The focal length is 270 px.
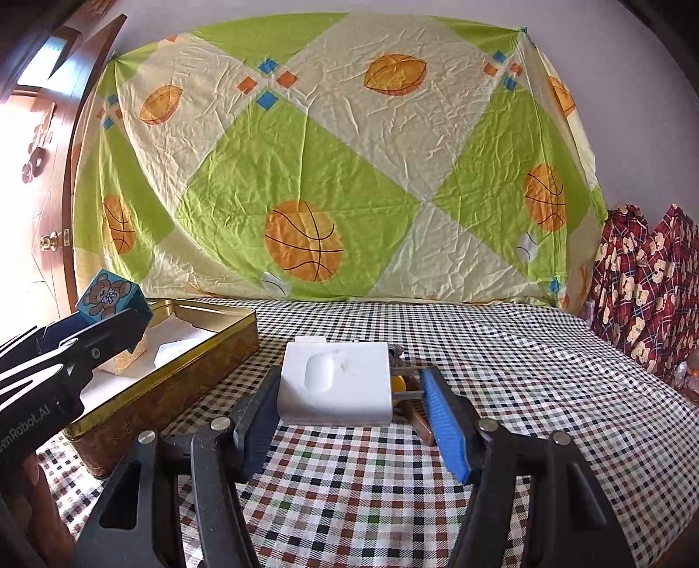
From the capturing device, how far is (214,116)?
0.42m

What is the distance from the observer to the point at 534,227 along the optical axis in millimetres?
484

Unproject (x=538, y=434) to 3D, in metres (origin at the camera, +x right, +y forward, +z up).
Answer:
(0.163, 0.172, -0.117)

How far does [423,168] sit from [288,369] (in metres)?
0.48

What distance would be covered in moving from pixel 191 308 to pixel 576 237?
86.2 centimetres

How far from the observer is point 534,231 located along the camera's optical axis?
0.48 metres

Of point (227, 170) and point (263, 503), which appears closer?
point (263, 503)

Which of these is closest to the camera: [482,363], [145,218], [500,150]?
[482,363]

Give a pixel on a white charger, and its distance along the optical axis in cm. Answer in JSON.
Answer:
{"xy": [337, 382], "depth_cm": 10.5}

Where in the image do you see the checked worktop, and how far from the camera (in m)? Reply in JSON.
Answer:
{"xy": [503, 350], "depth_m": 0.340}

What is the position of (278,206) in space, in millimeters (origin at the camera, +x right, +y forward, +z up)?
(-142, 481, 181)

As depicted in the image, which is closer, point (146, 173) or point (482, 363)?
point (482, 363)

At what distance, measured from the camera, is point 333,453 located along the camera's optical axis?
0.18 m

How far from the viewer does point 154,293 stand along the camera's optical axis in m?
0.53

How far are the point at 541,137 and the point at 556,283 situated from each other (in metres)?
0.35

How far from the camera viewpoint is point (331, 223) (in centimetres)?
49.1

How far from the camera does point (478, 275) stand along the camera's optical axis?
517 mm

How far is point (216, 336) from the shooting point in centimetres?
25.3

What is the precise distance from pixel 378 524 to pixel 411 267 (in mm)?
457
